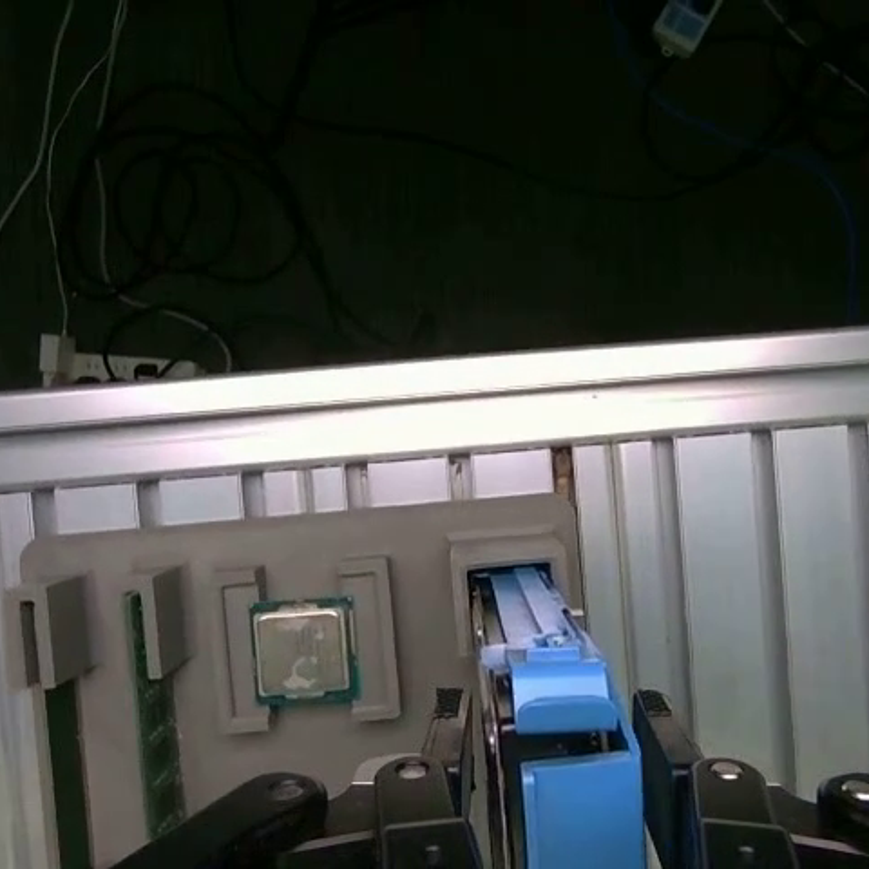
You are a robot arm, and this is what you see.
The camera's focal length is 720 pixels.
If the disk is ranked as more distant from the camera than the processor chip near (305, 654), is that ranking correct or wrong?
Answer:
wrong
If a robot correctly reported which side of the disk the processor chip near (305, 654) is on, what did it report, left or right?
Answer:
left
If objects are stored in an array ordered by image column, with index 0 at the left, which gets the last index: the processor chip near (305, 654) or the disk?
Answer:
the disk
